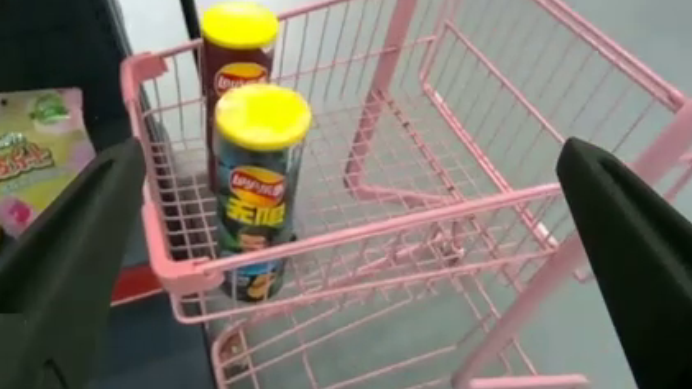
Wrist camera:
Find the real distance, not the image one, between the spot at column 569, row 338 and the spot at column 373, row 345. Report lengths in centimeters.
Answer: The 3D distance between the spot at column 569, row 338 and the spot at column 373, row 345 comes to 43.3 cm.
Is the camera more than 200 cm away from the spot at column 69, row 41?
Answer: nope
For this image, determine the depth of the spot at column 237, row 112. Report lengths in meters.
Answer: The spot at column 237, row 112 appears at a camera distance of 0.366 m.
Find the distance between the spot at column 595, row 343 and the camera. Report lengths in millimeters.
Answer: The estimated depth of the spot at column 595, row 343 from the camera is 1213 mm.
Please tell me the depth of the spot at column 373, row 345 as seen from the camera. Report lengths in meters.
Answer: From the lens, the spot at column 373, row 345 is about 1.129 m away.
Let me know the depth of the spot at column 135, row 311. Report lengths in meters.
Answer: From the lens, the spot at column 135, row 311 is about 1.026 m away.
